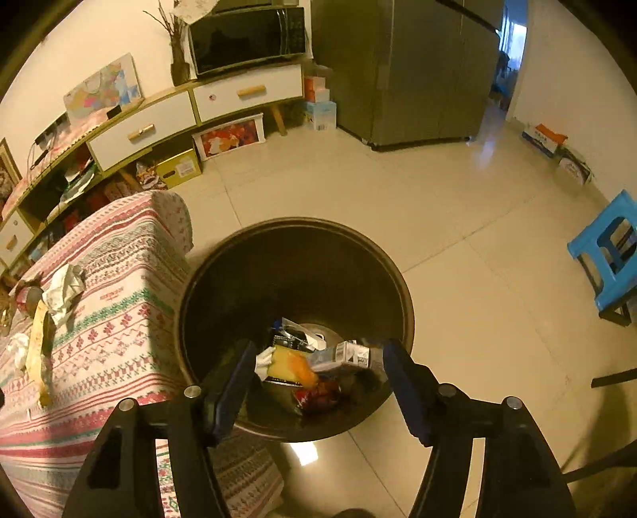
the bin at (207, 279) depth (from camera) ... 0.282 meters
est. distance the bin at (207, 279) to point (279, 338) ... 0.196 meters
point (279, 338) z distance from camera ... 0.432 meters
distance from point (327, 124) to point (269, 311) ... 1.038 meters
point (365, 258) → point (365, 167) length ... 0.721 meters
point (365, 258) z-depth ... 0.297 meters
